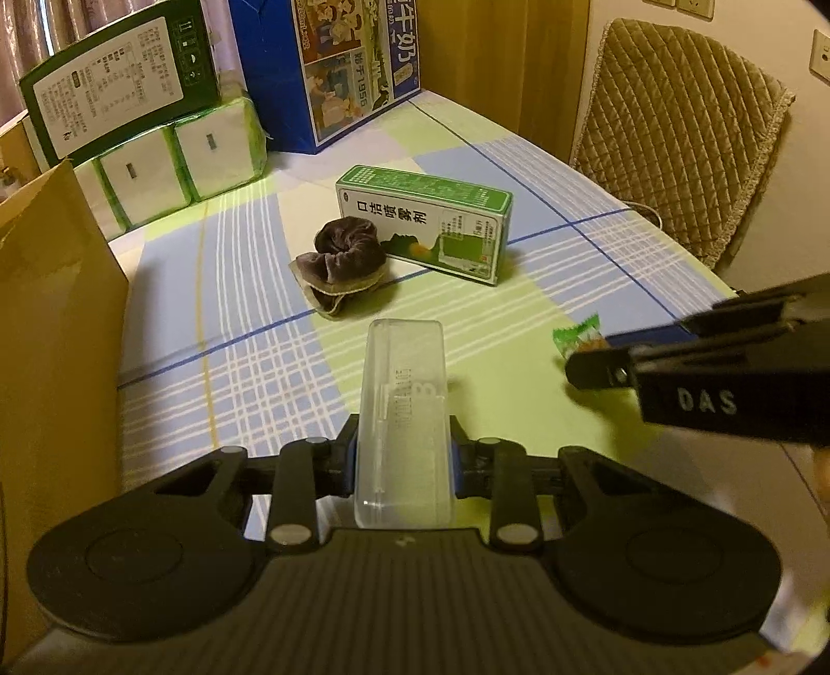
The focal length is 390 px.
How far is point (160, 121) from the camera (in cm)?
28.3
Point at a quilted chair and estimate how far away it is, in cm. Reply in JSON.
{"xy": [680, 130], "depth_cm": 51.6}
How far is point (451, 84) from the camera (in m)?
0.620
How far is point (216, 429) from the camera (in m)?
0.193
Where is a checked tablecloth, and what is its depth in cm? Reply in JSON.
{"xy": [249, 374], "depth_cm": 21.7}
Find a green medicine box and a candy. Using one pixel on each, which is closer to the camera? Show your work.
Green medicine box: pixel (426, 223), depth ≈ 23.8 cm
Candy: pixel (579, 338), depth ≈ 18.2 cm
Compare the depths: 18.2 < 23.8
Closer to the camera: candy
